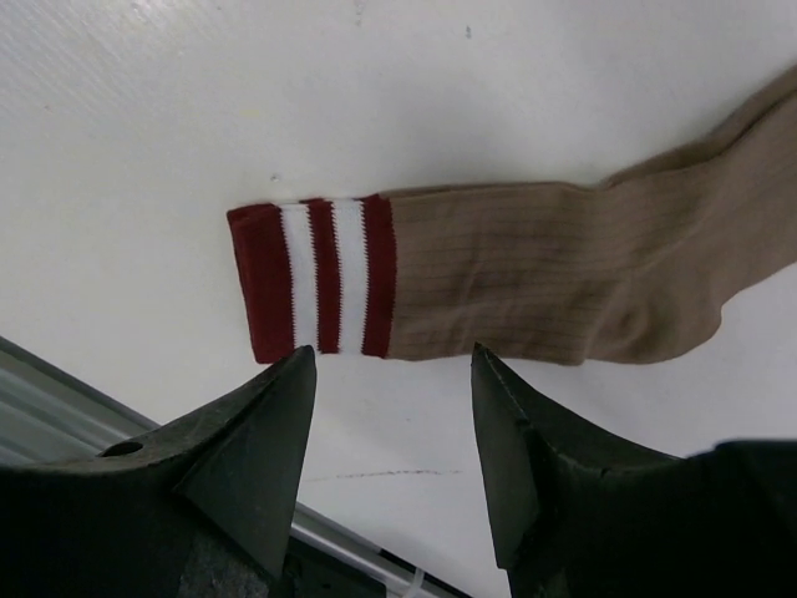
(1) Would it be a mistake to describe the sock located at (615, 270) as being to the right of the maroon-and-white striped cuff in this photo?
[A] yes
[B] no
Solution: B
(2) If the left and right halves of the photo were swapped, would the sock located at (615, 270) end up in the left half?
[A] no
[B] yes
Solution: B
